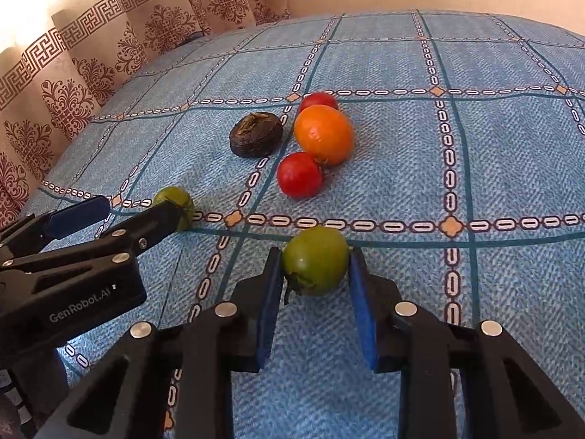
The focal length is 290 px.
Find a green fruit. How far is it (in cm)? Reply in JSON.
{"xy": [315, 258], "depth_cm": 10.6}
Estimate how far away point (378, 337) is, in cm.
6.7
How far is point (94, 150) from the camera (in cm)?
28.3
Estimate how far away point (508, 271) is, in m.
0.110
